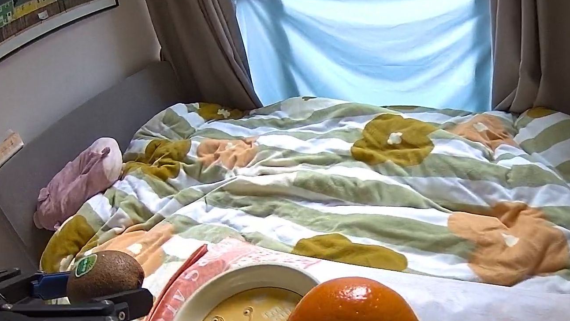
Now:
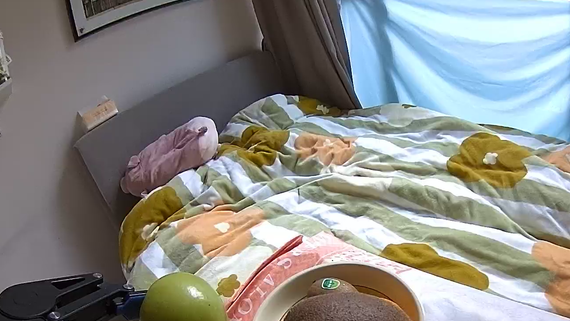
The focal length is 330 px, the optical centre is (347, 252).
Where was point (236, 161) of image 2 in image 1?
[141, 178]
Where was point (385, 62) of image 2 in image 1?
[283, 57]
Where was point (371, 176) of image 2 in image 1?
[275, 173]
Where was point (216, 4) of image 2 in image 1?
[113, 19]
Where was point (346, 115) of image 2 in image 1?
[247, 116]
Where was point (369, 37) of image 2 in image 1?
[265, 34]
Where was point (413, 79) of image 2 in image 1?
[312, 70]
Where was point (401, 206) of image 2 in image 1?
[308, 199]
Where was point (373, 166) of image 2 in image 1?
[276, 163]
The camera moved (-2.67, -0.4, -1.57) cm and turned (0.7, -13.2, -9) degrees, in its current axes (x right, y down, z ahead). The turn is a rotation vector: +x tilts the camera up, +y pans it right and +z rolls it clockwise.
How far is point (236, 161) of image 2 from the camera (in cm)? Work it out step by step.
Same point in image 1: (141, 178)
Lens distortion: too large to triangulate
Depth by eye ≈ 107.2 cm
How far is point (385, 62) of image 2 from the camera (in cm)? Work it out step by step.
Same point in image 1: (283, 57)
Lens distortion: too large to triangulate
Depth by eye ≈ 143.0 cm
